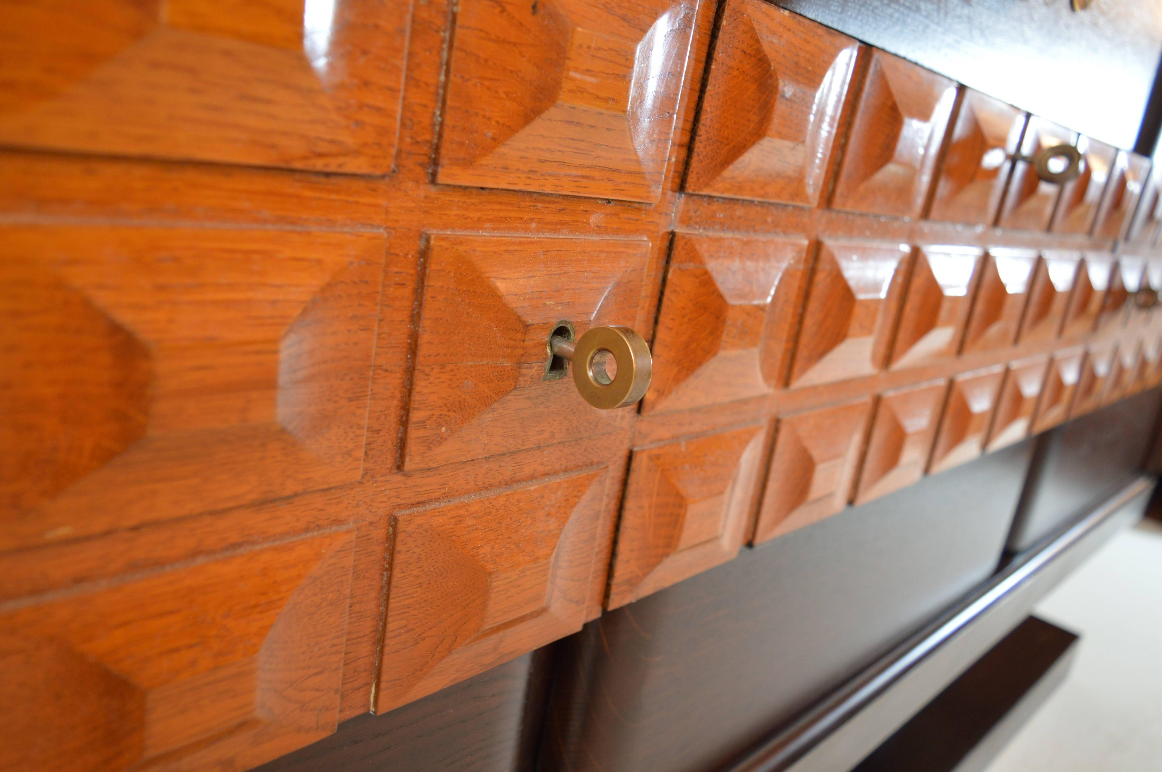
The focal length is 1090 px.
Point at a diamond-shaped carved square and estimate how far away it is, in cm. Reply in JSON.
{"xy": [513, 340], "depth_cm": 33.7}
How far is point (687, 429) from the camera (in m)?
0.426
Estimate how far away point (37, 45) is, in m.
0.236
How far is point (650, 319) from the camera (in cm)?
38.8
